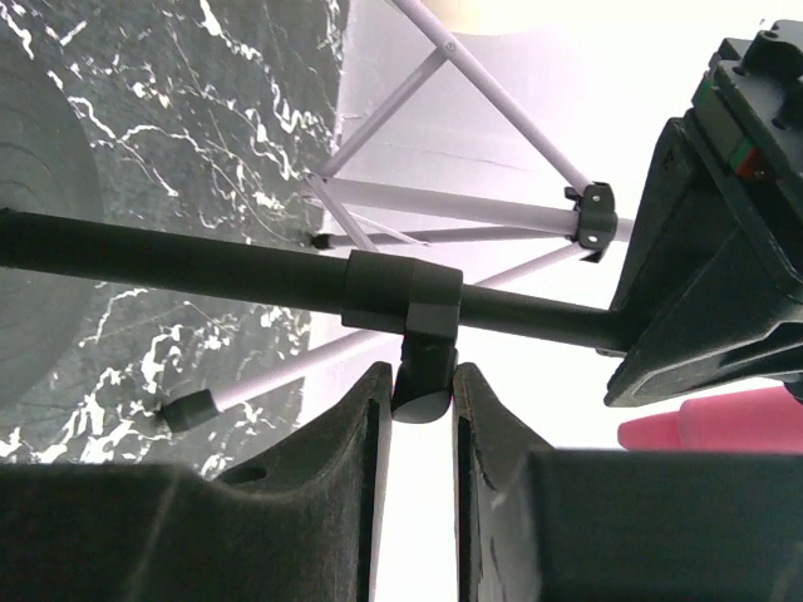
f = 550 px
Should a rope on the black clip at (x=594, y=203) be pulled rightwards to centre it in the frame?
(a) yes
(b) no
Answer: b
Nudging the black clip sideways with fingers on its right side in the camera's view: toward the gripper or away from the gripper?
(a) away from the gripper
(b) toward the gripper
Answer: b
